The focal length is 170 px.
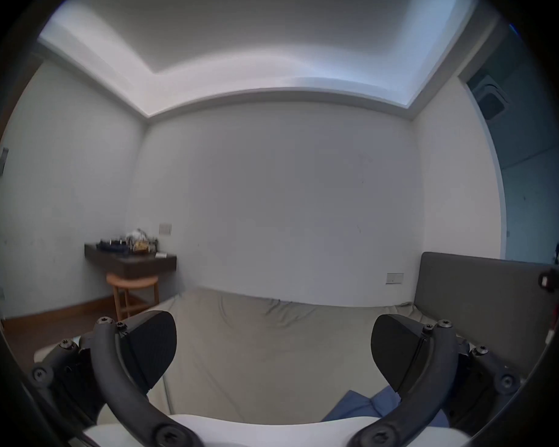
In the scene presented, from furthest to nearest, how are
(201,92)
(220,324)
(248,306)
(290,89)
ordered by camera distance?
(201,92) > (290,89) > (248,306) > (220,324)

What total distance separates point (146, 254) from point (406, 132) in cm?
278.3

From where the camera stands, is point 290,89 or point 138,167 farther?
point 138,167

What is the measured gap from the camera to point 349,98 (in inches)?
50.90

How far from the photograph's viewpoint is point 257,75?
1416 millimetres

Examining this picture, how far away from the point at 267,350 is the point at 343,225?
1.042m

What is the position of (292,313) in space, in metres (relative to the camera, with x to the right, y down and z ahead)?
(0.097, 0.637, 1.118)

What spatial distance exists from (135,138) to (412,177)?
3164 mm

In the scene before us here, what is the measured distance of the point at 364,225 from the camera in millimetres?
1306

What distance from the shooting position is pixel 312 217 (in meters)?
1.363

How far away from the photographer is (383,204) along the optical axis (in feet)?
4.253

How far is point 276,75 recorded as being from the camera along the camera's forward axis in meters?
1.419

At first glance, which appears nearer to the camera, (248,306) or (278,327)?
(278,327)

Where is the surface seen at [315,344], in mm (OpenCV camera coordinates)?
(189, 627, 742)

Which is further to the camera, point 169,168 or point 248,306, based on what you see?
point 169,168

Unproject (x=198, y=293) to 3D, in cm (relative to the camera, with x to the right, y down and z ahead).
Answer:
(-67.4, 58.1, 126.3)

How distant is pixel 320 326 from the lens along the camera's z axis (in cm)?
93.8

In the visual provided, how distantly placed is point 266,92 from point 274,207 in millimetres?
1134

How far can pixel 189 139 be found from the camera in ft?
5.112

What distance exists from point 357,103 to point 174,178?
1.999 m

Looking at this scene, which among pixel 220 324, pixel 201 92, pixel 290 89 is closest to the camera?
pixel 220 324

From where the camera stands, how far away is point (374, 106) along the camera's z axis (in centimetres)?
129.7

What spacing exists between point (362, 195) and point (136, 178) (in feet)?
8.159
